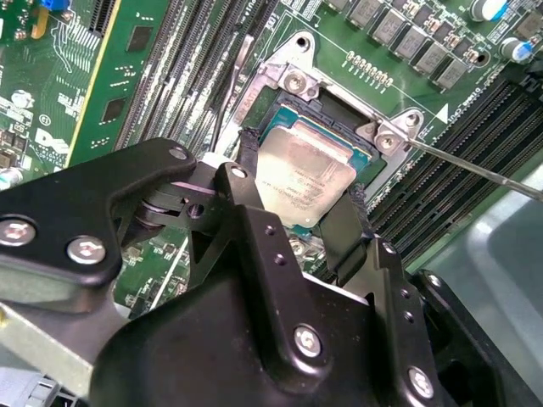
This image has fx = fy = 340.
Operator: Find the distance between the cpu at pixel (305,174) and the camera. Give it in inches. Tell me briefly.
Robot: The range from the camera to the cpu at pixel (305,174) is 5.7 inches.
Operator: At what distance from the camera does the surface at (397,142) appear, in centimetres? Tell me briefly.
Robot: In this image, the depth of the surface at (397,142) is roughly 14.2 centimetres.
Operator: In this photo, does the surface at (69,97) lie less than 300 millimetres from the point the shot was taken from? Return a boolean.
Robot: true
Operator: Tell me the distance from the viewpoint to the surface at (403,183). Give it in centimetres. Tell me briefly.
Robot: Along the camera's viewing axis, the surface at (403,183) is 15.9 centimetres out.
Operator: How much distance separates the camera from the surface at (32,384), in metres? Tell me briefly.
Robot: The depth of the surface at (32,384) is 0.214 metres.
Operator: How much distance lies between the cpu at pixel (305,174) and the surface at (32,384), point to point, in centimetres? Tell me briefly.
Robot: The distance of the cpu at pixel (305,174) from the surface at (32,384) is about 22.3 centimetres.
